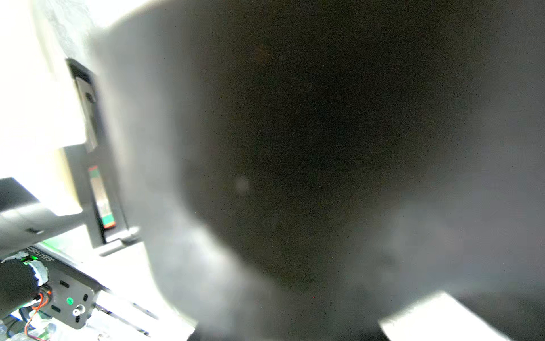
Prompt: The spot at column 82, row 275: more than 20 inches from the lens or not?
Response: no

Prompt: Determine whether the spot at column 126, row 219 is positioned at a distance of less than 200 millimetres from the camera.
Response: yes

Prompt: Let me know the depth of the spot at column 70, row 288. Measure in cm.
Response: 27.6 centimetres

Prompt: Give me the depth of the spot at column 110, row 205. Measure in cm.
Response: 9.8 centimetres

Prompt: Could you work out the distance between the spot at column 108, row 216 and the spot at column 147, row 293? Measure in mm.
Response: 257 millimetres

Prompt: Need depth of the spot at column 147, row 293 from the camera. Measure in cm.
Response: 27.7 centimetres

